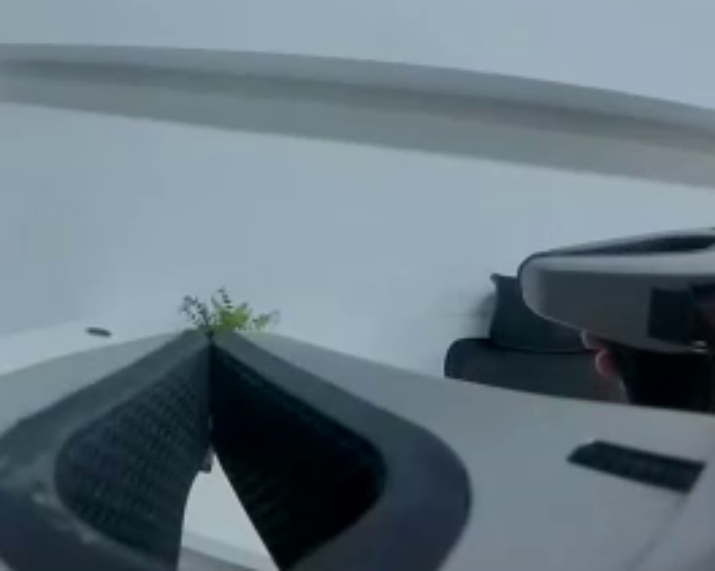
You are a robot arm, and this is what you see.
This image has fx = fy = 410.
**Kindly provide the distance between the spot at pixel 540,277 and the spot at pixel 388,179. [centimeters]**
86.9 centimeters.

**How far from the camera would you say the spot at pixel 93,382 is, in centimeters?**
7.9 centimeters.

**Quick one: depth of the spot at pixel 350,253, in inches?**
40.3 inches.

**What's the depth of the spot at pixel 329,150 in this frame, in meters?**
1.004 meters.

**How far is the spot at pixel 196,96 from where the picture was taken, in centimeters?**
96.2 centimeters.

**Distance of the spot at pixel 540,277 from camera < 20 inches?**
Yes.

